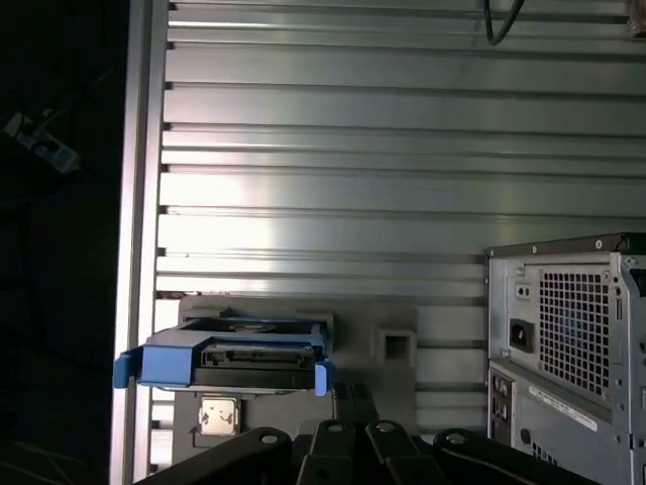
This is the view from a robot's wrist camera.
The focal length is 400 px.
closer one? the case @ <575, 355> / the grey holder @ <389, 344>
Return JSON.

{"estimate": "case"}

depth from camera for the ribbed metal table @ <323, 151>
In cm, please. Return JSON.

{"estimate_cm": 37.8}

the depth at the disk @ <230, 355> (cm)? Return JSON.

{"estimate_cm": 21.7}

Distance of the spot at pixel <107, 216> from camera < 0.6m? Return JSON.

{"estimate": false}

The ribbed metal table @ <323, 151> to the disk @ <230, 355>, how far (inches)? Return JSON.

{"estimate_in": 8.9}

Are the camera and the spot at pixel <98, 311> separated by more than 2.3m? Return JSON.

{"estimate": false}

